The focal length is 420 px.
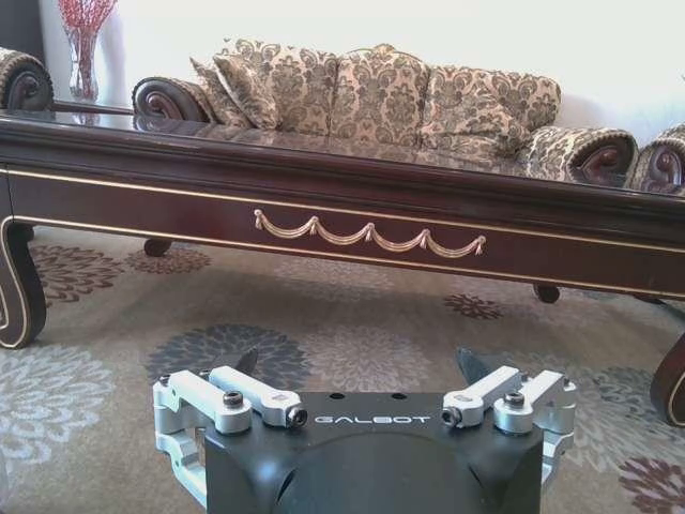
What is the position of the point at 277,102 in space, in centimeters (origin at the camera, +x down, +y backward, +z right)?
(-88.5, -234.9, -33.6)

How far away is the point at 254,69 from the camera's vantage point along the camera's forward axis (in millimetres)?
2329

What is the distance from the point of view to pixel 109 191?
2.657 ft

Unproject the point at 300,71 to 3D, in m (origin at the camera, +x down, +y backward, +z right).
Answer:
(-1.055, -2.334, -0.208)

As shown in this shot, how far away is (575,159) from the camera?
1834 millimetres

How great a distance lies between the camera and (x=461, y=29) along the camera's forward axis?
2.503 metres

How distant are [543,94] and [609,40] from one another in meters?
0.635

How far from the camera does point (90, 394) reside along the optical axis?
825 mm

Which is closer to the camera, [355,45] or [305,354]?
[305,354]

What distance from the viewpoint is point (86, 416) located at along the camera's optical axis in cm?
76.7

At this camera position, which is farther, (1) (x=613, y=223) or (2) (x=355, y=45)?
(2) (x=355, y=45)

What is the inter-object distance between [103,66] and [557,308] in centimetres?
292.2

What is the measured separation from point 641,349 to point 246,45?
232.6 centimetres

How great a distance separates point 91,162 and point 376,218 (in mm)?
552

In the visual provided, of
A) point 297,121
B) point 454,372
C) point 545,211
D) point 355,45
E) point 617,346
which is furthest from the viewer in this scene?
point 355,45

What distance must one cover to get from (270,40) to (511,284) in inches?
79.85

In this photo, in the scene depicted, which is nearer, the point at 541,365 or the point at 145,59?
the point at 541,365

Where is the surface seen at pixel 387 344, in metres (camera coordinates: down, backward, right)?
(0.232, -1.151, 0.138)

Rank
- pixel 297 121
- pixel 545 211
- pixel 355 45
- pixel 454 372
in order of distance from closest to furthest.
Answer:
pixel 545 211 < pixel 454 372 < pixel 297 121 < pixel 355 45

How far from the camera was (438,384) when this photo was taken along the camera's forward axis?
0.989 metres

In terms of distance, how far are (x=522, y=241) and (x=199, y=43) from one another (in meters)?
2.526

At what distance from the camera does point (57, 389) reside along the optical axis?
827mm

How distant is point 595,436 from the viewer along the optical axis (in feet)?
2.864
